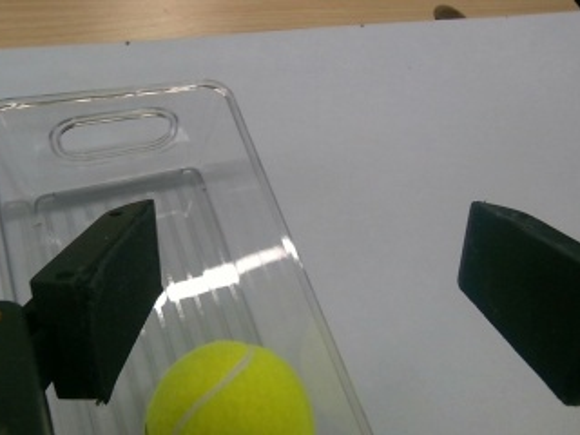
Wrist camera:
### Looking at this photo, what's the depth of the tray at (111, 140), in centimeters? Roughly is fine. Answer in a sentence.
The depth at the tray at (111, 140) is 20 centimetres.

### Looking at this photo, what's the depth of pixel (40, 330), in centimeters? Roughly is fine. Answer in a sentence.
The depth at pixel (40, 330) is 6 centimetres.

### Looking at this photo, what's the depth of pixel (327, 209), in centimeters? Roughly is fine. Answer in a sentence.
The depth at pixel (327, 209) is 26 centimetres.

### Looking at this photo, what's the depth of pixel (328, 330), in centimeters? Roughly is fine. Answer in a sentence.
The depth at pixel (328, 330) is 23 centimetres.

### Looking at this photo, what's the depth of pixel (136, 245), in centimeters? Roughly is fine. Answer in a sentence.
The depth at pixel (136, 245) is 8 centimetres.

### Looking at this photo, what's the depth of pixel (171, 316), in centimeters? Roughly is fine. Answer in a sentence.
The depth at pixel (171, 316) is 21 centimetres.

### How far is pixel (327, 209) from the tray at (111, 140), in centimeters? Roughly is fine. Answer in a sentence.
The segment joining pixel (327, 209) and the tray at (111, 140) has a length of 14 centimetres.

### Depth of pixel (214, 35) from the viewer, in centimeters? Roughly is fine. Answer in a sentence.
In this image, the depth of pixel (214, 35) is roughly 29 centimetres.

